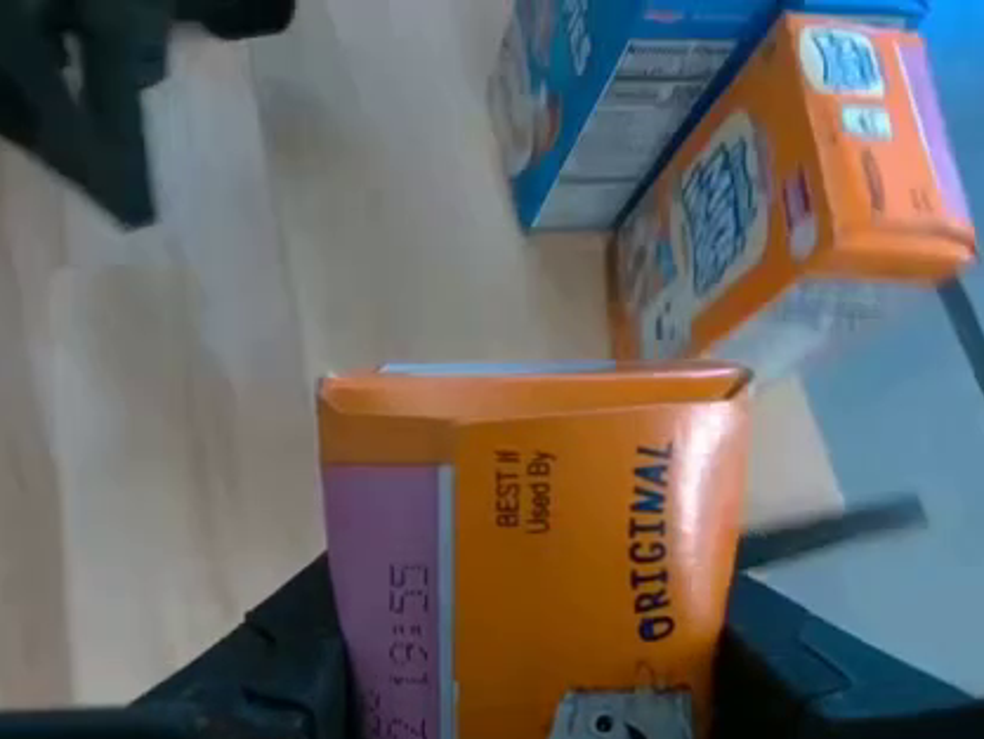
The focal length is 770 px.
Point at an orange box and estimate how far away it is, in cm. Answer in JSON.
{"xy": [796, 227], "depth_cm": 19.6}
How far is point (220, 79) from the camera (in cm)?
48.1
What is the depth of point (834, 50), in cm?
19.9
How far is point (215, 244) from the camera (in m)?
0.444
